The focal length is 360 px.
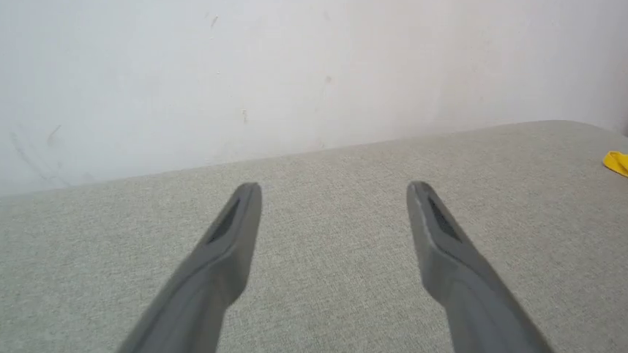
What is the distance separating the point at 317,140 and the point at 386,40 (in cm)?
18.7

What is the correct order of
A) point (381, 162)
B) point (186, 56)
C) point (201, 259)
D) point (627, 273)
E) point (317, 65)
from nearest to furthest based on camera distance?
point (201, 259), point (627, 273), point (381, 162), point (186, 56), point (317, 65)

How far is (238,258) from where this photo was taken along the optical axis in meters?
0.085

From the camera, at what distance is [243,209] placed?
0.094 metres

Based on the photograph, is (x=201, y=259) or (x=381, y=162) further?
(x=381, y=162)

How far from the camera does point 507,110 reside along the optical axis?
26.87 inches

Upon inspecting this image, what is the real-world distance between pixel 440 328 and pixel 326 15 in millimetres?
408

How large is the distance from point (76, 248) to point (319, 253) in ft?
0.551

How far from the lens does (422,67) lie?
0.565 meters

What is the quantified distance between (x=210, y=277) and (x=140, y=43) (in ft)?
1.407

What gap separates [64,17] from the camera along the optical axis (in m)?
0.389

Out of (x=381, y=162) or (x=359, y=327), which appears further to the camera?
(x=381, y=162)

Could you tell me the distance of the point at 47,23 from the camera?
0.387 metres

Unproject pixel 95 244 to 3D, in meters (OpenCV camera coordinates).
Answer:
(-0.152, 0.047, 0.271)

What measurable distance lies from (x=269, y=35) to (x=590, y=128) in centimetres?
48.5

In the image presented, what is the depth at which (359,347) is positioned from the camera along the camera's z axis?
0.641ft

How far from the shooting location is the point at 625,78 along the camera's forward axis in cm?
76.1

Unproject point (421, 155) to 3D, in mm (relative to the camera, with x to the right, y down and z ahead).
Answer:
(118, -23, 392)

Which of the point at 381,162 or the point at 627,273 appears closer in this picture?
the point at 627,273

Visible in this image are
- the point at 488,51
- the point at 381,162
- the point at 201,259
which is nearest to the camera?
the point at 201,259

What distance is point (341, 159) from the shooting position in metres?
0.387

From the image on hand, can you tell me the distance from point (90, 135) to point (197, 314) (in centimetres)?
47.3

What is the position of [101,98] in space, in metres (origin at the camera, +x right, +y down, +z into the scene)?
(-0.253, -0.093, 0.445)
